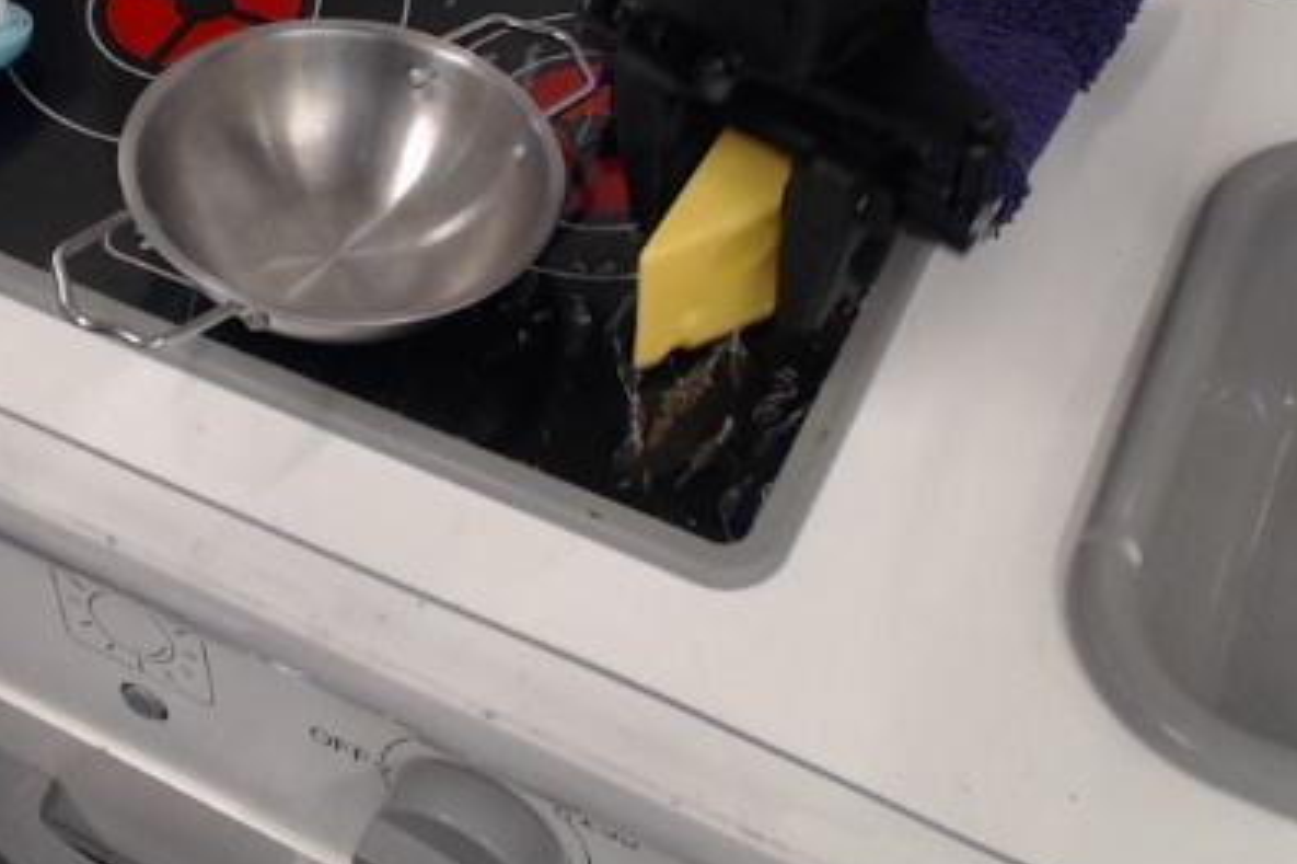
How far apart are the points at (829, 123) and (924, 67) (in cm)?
2.5
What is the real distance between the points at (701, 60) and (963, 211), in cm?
6.6
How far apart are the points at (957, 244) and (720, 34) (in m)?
0.061
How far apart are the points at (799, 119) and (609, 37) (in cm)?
5.2
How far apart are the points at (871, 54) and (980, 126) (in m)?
0.028
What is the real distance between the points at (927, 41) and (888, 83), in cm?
1.6
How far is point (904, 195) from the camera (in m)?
0.390
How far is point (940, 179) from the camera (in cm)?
38.8
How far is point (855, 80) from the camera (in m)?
0.383
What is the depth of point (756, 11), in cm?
38.6
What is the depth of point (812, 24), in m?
0.378
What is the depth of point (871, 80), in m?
0.383
